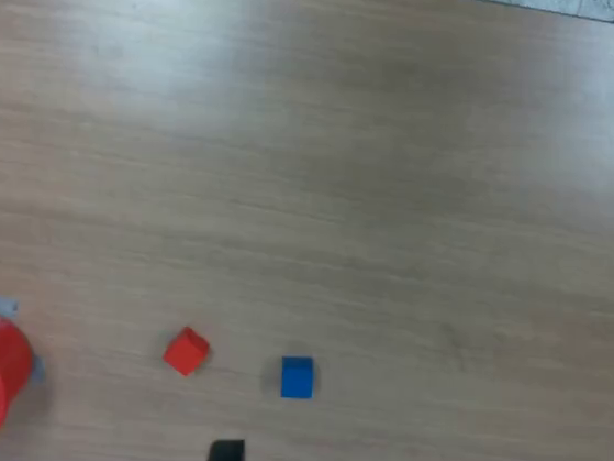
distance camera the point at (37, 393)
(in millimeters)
572 mm

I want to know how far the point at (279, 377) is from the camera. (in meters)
0.571 m

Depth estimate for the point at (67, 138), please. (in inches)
20.7 in

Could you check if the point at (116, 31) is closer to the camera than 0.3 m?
no

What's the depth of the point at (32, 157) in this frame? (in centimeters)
53.0 cm

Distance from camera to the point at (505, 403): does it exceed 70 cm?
no

